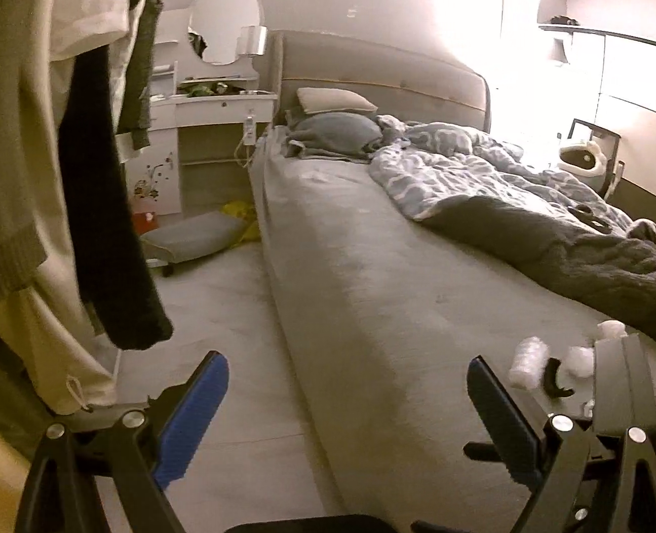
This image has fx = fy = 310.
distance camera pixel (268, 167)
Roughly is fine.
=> 1224 millimeters.
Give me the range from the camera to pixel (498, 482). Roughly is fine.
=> 186 millimeters.
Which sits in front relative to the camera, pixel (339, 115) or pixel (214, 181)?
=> Pixel (339, 115).
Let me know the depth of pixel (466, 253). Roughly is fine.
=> 518 millimeters.
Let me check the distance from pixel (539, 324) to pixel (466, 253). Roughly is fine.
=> 201 millimeters.
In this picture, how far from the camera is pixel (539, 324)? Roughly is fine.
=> 352 millimeters.
